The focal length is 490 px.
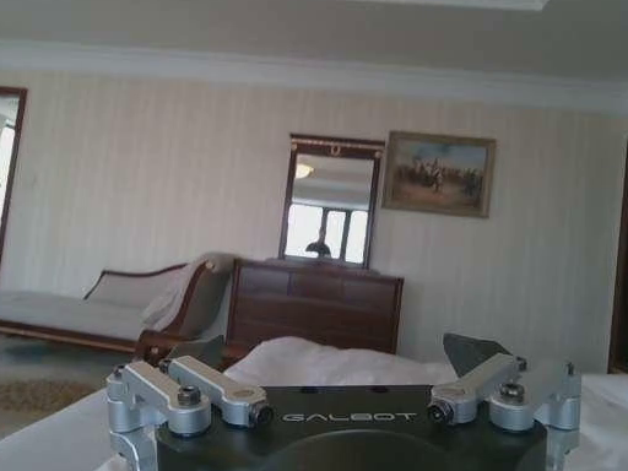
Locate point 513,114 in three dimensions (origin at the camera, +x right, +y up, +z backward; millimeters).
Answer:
(1503, 912, -3651)

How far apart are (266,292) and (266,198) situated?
84.3cm

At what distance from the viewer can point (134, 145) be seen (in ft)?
12.71

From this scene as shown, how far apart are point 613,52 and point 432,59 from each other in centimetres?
115.7

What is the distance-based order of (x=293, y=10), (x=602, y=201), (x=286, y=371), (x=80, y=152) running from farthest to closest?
(x=80, y=152) → (x=602, y=201) → (x=293, y=10) → (x=286, y=371)

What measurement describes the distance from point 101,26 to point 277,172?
1.67 m

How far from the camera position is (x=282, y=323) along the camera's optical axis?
10.616 feet

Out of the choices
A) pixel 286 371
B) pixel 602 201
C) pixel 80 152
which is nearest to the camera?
pixel 286 371

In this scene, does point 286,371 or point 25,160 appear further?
point 25,160

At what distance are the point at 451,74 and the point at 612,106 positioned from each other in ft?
3.95

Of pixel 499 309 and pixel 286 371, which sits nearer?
pixel 286 371

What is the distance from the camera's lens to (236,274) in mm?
3290

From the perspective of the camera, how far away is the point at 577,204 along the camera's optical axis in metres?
3.56

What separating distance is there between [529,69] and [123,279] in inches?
133.71

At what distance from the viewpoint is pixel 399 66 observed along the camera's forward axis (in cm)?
366.9

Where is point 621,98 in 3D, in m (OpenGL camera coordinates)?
(2.278, 1.015, -3.583)

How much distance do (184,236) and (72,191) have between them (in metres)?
1.01

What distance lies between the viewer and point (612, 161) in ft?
11.68

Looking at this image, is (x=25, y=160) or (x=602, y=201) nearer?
(x=602, y=201)

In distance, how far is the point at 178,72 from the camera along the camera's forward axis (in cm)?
387.7

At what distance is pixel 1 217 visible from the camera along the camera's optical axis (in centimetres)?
389.1

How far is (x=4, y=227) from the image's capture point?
3.90 metres

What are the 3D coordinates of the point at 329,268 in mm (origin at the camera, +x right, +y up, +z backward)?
(102, -217, -3240)
